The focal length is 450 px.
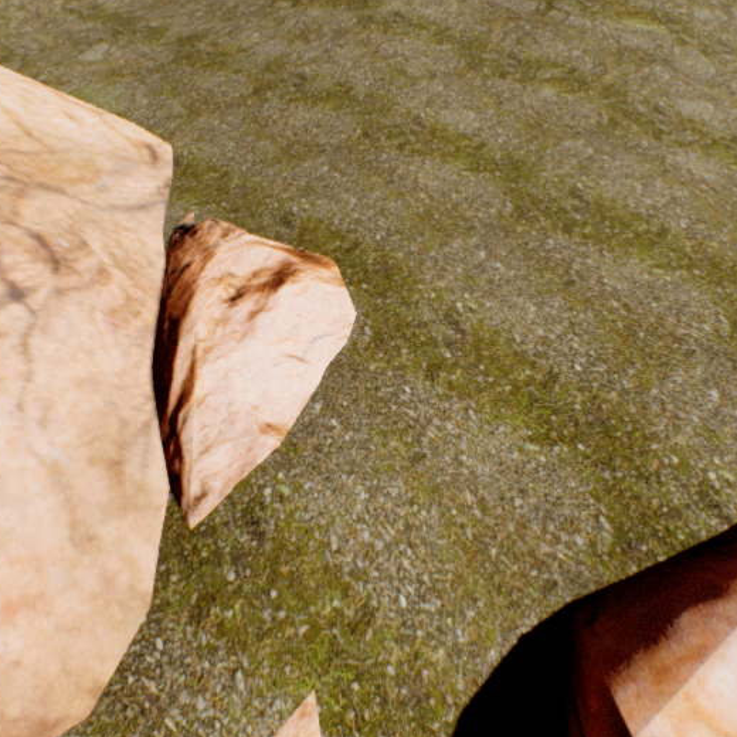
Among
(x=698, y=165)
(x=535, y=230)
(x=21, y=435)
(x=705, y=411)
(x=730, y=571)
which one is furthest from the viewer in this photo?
(x=698, y=165)

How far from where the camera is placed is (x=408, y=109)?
802 centimetres

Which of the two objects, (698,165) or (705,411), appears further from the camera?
(698,165)

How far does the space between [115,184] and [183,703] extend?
6.83 meters

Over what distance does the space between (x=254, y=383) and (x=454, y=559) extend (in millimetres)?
2571

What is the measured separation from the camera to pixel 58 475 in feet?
13.3

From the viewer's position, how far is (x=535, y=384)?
501 centimetres

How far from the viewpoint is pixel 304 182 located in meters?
7.09

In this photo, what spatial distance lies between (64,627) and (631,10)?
13.9m

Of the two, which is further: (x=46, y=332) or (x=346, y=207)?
(x=346, y=207)

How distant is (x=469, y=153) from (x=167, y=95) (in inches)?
261

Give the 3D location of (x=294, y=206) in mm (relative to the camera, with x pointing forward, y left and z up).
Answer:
(6799, 1129, 2463)

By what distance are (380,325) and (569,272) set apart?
2.58 meters

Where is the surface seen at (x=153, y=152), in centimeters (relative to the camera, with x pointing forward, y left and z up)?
(781, 376, 379)

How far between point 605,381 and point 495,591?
2537 millimetres

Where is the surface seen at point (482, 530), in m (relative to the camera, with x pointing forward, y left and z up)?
(4.21, -1.04, -1.48)

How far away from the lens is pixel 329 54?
30.8 feet

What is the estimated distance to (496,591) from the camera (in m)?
3.97

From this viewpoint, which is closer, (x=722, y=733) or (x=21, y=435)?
(x=722, y=733)

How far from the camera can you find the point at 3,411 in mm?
4167

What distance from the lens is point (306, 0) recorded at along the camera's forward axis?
11011 millimetres

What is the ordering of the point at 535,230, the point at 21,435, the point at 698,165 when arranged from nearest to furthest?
the point at 21,435 < the point at 535,230 < the point at 698,165

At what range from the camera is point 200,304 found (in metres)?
5.14
